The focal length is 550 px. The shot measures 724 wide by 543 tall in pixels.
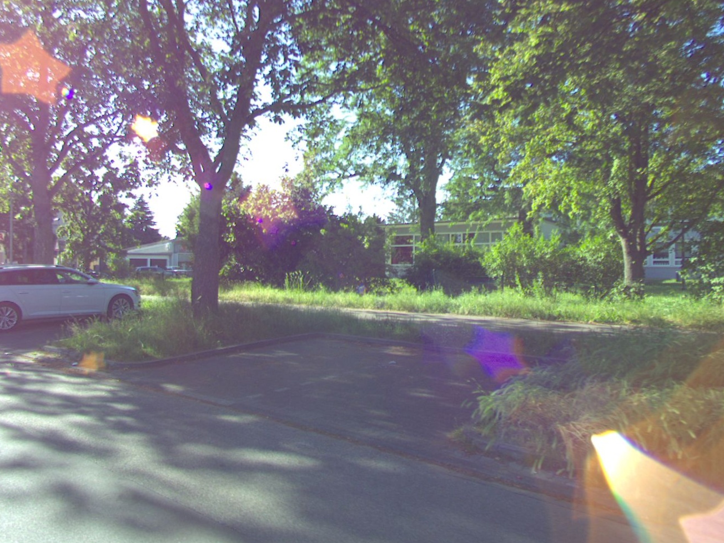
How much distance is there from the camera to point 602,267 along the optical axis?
15838mm

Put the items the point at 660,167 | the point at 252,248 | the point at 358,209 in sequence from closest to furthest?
the point at 660,167 < the point at 358,209 < the point at 252,248

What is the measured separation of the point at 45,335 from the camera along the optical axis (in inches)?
478

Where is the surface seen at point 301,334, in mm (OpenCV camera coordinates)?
(-1208, 1206, 10909)

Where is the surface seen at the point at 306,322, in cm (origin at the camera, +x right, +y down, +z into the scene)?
(-114, 101, 1135)

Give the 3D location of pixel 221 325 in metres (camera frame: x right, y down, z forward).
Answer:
(-2.64, 0.98, 10.23)

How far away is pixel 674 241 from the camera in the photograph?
14799 millimetres

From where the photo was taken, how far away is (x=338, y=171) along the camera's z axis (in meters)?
37.3

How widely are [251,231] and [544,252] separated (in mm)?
11522

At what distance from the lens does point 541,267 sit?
16729 millimetres

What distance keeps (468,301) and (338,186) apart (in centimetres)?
2128

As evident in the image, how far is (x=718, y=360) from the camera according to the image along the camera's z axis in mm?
5352

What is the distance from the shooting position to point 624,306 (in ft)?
44.5

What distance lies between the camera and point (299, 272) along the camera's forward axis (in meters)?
21.4

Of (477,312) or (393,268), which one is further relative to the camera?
(393,268)

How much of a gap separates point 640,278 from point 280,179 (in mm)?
13185

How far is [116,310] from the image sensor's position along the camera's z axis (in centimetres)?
1408

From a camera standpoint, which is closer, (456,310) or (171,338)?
(171,338)

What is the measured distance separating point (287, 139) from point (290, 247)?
767cm

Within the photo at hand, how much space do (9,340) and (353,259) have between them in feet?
42.7

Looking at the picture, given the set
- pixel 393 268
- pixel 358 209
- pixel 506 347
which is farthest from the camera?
pixel 358 209

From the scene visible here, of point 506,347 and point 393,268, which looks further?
point 393,268

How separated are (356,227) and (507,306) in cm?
677
